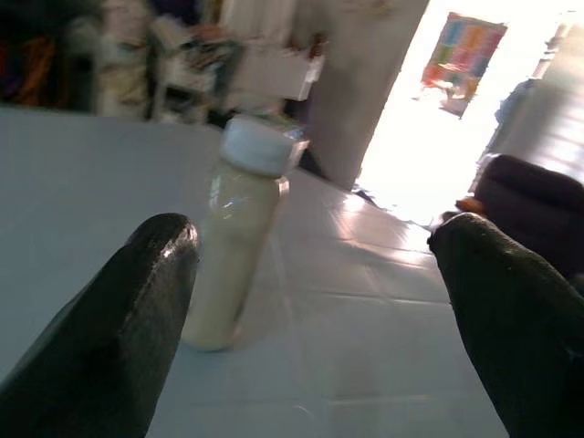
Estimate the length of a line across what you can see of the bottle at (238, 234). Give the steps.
Real size ≈ 3.7 cm
Endpoints: (203, 222), (264, 244)
Size in the image = sqrt((264 - 203)^2 + (244 - 222)^2) = 65 px
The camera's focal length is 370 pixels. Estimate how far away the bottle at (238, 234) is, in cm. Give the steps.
Depth = focal length * real size / size in the image = 370 * 3.7 / 65 = 21.1 cm
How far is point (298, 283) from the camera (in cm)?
35.5
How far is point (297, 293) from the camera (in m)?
0.338
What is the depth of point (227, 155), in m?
0.194
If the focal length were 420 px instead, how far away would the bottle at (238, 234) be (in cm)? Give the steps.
Depth = focal length * real size / size in the image = 420 * 3.7 / 65 = 23.9 cm
